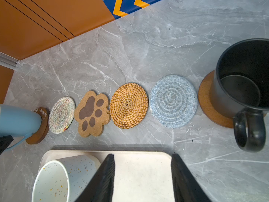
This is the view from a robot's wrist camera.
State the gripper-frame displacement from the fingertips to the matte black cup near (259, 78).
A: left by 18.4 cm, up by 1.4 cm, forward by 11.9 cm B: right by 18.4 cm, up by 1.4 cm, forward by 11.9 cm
B

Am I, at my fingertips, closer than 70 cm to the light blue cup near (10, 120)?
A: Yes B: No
A

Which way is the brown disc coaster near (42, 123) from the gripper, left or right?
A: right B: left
B

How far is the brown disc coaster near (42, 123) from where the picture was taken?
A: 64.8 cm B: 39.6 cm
B

